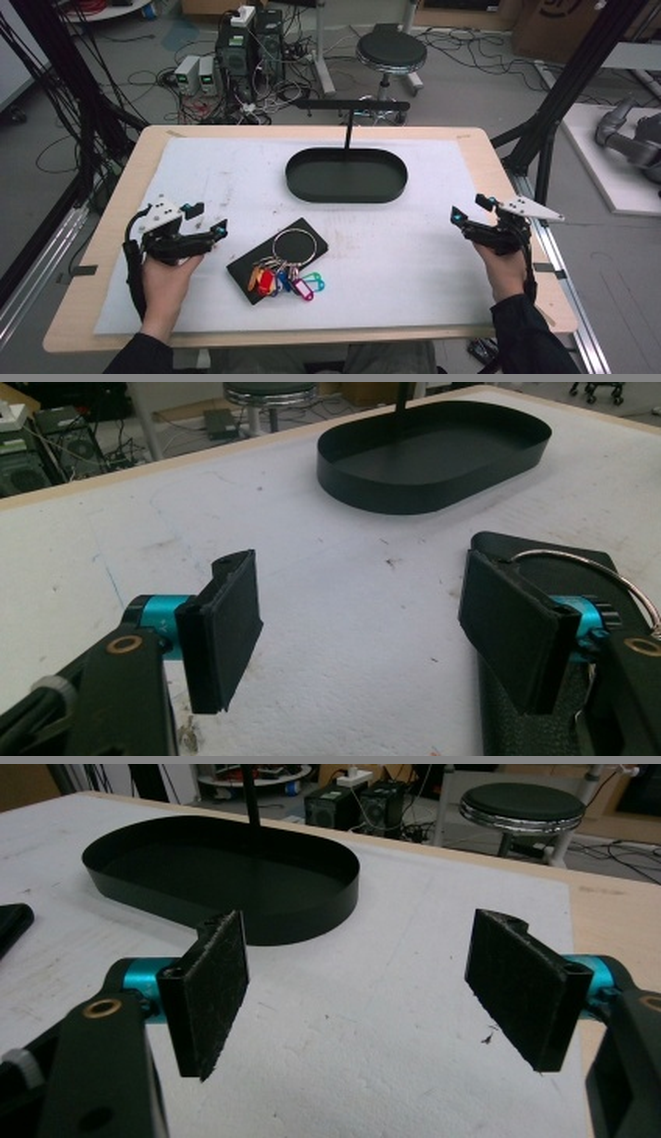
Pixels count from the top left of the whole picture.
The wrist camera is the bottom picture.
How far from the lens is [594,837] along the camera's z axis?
2009 millimetres

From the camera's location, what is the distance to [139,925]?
292mm

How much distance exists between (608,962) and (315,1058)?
0.14 metres

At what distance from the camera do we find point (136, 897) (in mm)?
298

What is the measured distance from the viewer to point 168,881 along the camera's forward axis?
35.2cm

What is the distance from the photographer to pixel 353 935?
0.28m

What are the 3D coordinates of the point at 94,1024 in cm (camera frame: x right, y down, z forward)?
(-4.4, 1.4, 6.2)

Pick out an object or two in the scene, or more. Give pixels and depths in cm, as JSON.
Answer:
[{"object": "tray", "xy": [312, 911], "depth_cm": 25.4}]

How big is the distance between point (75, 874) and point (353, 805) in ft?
4.90

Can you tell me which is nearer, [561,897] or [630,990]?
[630,990]

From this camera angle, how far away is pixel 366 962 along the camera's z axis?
0.25 m

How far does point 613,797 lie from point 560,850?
0.66 meters

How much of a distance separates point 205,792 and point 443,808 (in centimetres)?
198.3

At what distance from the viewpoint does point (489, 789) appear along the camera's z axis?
100.7 cm

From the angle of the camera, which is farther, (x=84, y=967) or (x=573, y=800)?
(x=573, y=800)

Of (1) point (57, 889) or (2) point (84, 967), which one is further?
(1) point (57, 889)

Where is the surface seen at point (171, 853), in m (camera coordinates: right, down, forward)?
(-0.190, -0.116, 0.405)

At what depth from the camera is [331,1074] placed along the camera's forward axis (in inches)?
7.17
